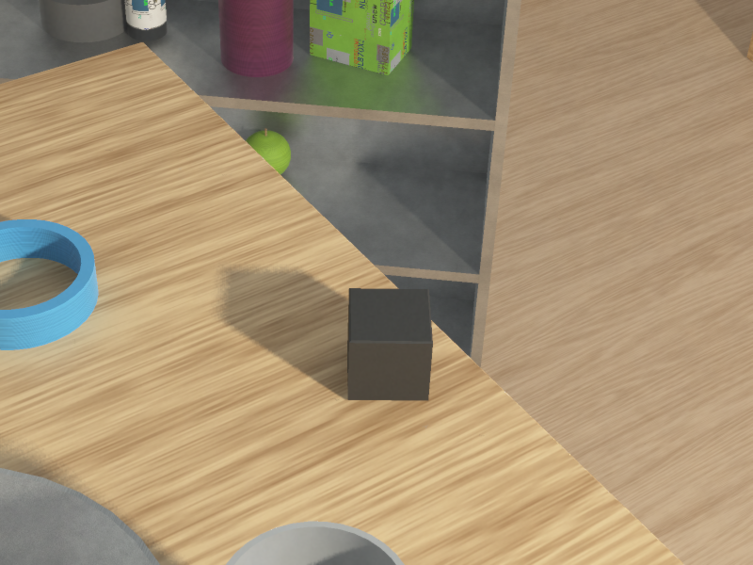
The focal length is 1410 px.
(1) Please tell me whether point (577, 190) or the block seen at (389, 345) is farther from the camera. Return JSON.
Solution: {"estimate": "point (577, 190)"}
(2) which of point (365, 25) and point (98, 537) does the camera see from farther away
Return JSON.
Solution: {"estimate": "point (365, 25)"}
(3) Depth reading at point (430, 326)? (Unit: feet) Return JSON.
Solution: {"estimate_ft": 2.5}
